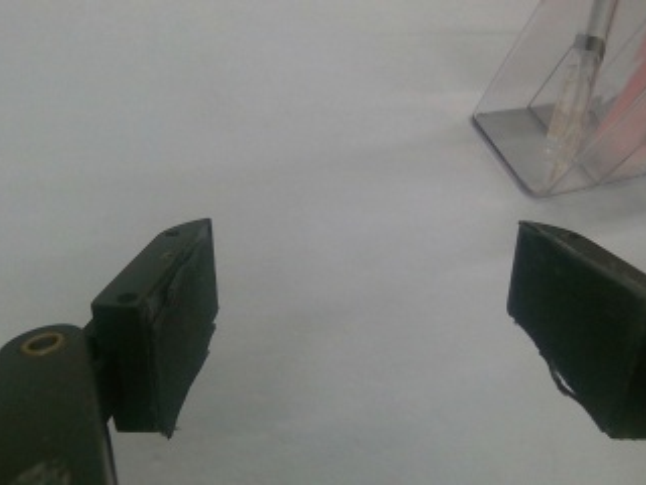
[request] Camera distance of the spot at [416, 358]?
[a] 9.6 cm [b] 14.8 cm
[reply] [b]
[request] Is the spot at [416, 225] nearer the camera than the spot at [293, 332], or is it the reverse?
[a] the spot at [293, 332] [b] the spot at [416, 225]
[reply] [a]
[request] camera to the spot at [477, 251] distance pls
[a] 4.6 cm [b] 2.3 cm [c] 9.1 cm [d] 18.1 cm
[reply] [d]
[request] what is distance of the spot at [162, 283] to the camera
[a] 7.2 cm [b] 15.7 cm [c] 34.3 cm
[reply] [a]
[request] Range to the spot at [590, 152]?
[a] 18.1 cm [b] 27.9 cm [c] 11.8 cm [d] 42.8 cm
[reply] [a]
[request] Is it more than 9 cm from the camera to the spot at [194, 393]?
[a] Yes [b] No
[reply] [a]
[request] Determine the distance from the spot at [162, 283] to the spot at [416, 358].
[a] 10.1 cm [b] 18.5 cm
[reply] [a]
